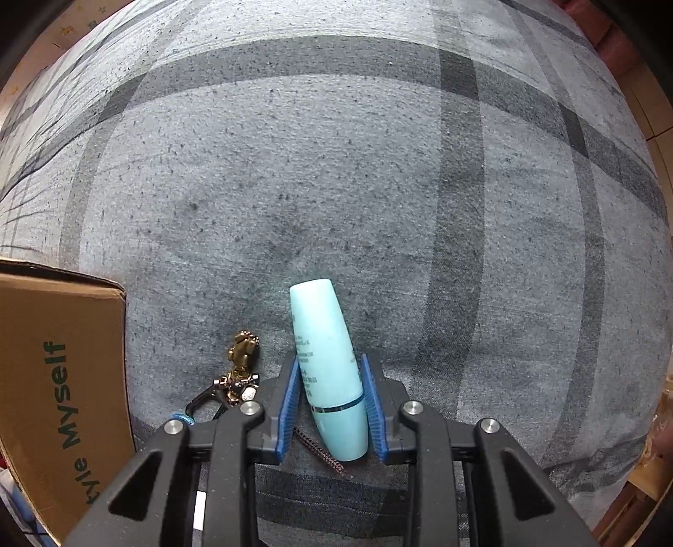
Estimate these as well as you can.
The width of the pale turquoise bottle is 1.0 inches.
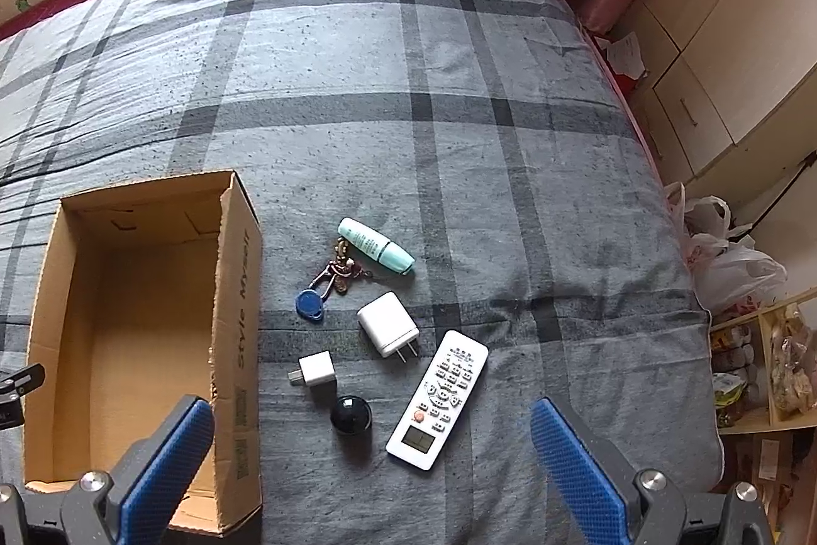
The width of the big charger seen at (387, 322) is 1.8 inches.
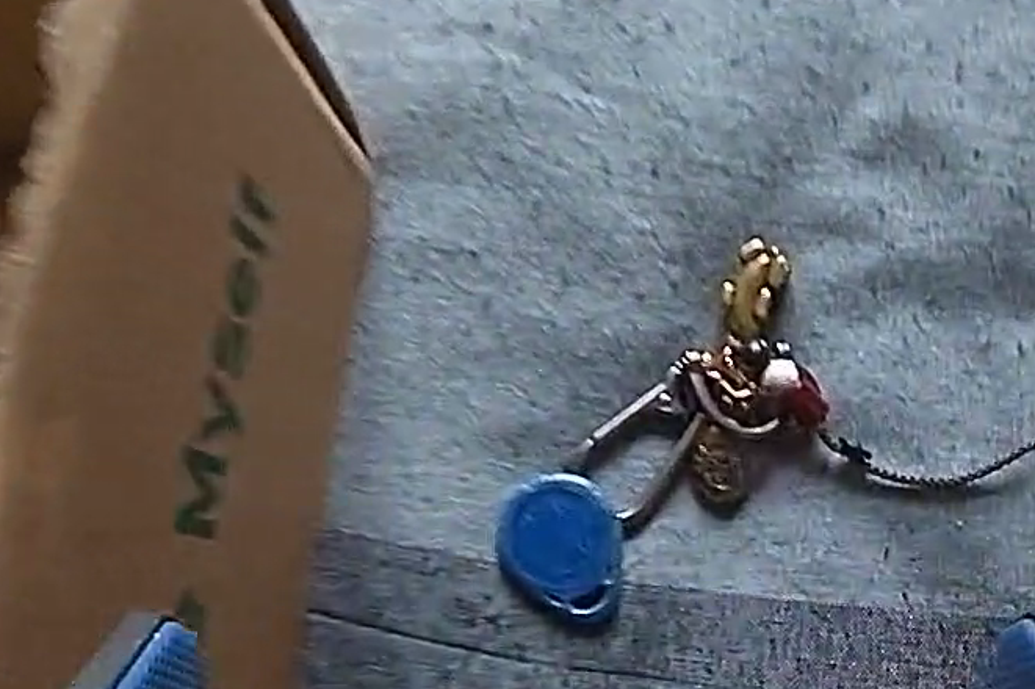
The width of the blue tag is 1.1 inches.
